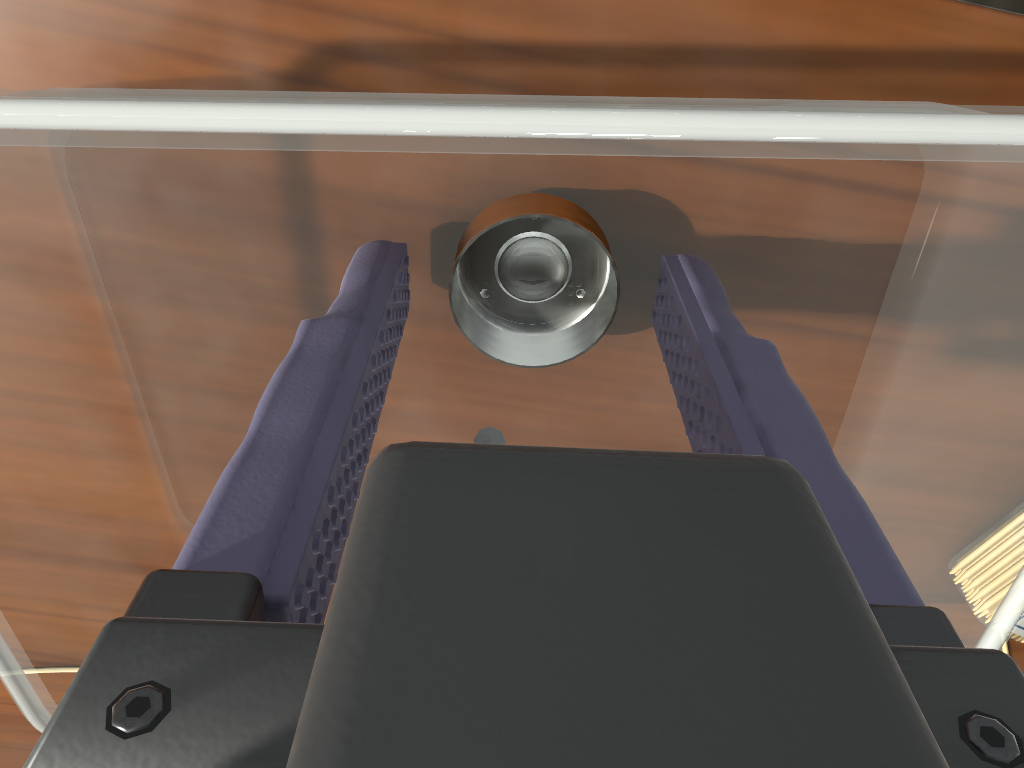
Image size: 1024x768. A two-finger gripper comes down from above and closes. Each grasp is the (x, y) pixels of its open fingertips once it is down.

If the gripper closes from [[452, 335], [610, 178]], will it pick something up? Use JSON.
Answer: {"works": true}

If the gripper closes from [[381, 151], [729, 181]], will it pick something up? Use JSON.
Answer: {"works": false, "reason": "slips"}

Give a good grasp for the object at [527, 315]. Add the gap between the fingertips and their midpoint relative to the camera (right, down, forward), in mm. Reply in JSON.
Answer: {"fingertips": [[405, 273], [661, 262]], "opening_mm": 61, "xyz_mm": [5, -28, 173]}

